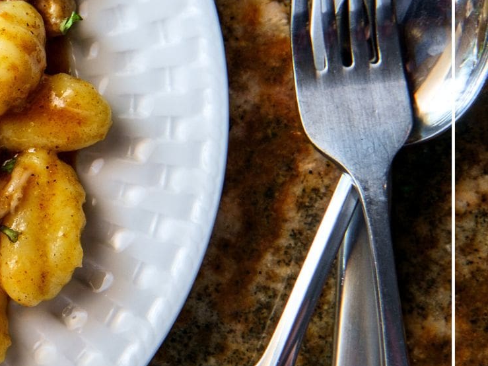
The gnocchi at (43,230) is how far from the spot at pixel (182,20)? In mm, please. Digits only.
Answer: 65
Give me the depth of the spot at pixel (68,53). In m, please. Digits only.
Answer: 0.293
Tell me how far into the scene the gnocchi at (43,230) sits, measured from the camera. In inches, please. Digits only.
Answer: 10.7
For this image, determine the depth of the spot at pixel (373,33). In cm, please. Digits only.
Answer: 28.8
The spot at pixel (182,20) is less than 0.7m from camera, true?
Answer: yes
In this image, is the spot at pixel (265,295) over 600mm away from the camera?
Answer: no
